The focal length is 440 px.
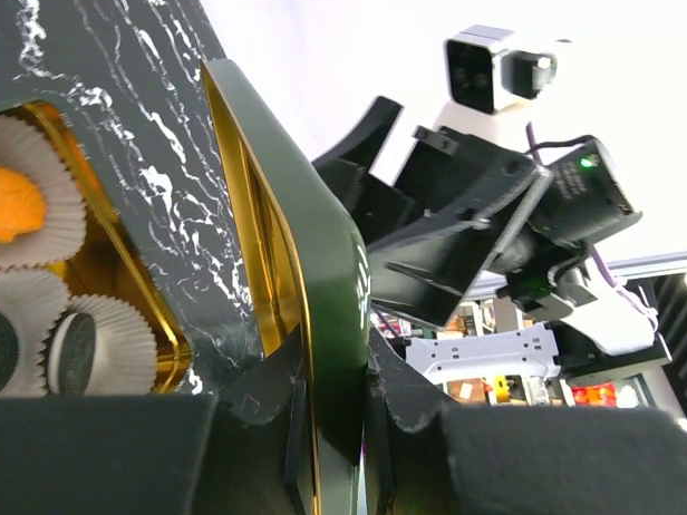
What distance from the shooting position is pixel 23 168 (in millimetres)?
216

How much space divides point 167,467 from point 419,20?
2.044 feet

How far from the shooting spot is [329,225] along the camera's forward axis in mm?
96

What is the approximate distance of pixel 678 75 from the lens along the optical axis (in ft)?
1.890

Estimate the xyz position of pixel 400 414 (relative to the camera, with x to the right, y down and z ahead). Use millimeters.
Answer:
(8, 23, 64)

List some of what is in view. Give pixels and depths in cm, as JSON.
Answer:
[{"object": "green Santa lid", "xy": [322, 305], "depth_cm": 9.1}, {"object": "open tin", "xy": [155, 328], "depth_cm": 28.1}]

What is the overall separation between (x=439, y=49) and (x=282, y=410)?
24.21 inches

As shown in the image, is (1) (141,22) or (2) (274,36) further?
(2) (274,36)

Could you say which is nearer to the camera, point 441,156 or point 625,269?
point 441,156

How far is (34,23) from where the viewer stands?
10.41 inches

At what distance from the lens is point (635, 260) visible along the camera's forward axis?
88.0cm

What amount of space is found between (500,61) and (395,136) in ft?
1.489

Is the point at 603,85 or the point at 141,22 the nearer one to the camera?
the point at 141,22

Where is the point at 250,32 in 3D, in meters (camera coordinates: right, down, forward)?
(-0.122, -0.294, 0.570)

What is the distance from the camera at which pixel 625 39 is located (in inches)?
21.52

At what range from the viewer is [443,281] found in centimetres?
23.6

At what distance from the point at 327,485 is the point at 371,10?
576 millimetres

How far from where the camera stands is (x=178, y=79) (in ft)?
1.366
